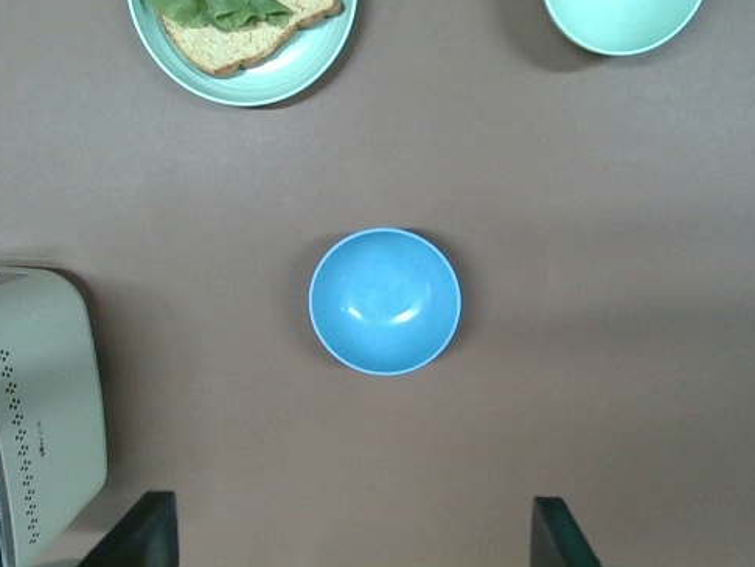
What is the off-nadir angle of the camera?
approximately 11 degrees
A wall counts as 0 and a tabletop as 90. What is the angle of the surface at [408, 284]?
approximately 80 degrees
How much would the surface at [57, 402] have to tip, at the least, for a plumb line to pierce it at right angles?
approximately 90 degrees
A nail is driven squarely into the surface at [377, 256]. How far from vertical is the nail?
approximately 17 degrees
